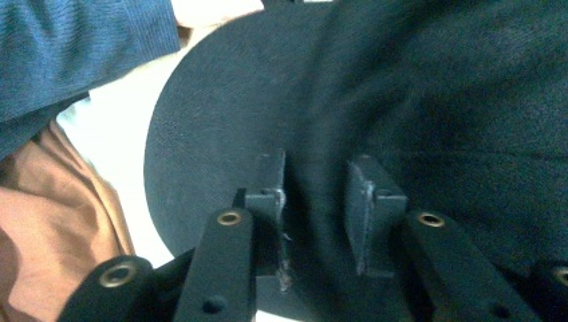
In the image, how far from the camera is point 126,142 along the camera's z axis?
0.35m

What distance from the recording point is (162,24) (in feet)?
0.98

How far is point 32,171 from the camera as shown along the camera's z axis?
1.185 ft

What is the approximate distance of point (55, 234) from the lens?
0.34 metres

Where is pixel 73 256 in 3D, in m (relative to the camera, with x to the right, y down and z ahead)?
(-0.250, 0.114, 0.343)

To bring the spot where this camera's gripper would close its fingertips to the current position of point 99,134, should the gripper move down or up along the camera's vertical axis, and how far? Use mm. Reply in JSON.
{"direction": "up", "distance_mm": 41}

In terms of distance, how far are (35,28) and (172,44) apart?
117 mm

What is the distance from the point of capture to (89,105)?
0.38m

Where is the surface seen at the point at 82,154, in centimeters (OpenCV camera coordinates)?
(-26.9, -0.8, 38.6)

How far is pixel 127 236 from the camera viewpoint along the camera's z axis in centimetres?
37.8

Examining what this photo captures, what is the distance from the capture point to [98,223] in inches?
14.72

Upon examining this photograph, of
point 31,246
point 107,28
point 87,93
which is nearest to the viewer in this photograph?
point 107,28

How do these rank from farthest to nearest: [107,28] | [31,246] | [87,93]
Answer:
[87,93], [31,246], [107,28]

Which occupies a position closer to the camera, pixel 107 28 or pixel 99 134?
pixel 107 28

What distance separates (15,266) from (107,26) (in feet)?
0.94

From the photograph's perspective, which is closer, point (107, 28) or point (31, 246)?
point (107, 28)

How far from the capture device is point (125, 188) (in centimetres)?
35.1

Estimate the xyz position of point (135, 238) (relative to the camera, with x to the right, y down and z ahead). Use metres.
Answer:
(-0.179, 0.094, 0.352)

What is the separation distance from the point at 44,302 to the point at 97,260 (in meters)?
0.06

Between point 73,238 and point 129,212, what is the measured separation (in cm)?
7.4

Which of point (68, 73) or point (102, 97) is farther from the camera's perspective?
point (102, 97)

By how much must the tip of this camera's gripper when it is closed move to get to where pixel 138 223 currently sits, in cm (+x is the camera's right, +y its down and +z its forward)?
(-18.4, 6.9, 23.8)

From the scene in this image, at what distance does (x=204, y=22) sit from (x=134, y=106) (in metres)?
0.13

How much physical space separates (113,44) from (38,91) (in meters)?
0.09

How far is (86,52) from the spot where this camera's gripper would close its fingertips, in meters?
0.29

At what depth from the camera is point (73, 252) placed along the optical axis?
0.34 m
